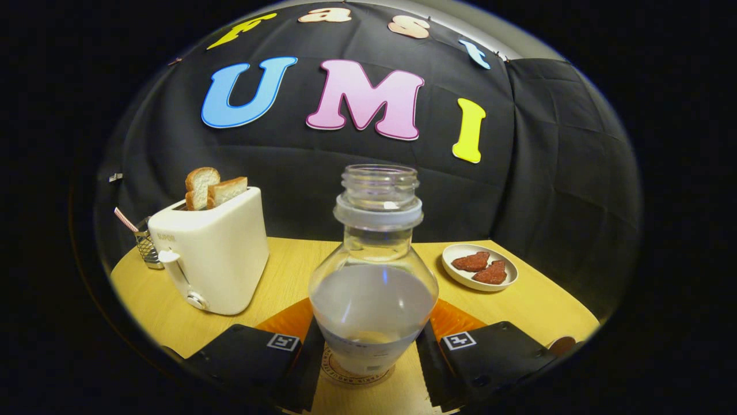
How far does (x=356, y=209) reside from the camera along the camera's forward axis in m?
0.075

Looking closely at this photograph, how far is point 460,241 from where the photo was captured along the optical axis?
75.1 centimetres

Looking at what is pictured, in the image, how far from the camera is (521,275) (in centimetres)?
33.3

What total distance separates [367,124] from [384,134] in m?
0.059

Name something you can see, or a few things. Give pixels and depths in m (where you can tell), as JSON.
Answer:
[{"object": "wooden table", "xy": [288, 276], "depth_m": 0.283}, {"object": "white toaster", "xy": [216, 257], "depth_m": 0.146}, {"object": "white plate", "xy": [481, 266], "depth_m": 0.348}, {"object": "wire holder", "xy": [146, 248]}, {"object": "clear plastic bottle", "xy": [373, 288]}, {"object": "round coaster", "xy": [333, 370]}]

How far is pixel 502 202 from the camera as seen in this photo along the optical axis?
78.6 centimetres

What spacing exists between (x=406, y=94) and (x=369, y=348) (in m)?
0.665

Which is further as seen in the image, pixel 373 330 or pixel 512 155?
pixel 512 155

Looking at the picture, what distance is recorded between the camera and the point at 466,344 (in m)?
0.058

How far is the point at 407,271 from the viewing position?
8.4 centimetres

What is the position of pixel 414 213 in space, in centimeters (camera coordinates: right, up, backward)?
(1.8, 0.1, -7.8)

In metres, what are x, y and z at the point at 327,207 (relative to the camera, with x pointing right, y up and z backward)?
(-0.128, 0.026, -0.523)

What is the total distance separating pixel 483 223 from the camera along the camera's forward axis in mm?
773

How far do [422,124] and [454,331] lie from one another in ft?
2.031

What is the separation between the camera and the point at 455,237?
731 mm

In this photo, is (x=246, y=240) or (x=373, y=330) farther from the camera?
(x=246, y=240)

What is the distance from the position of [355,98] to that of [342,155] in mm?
204

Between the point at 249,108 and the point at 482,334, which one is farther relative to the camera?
the point at 249,108
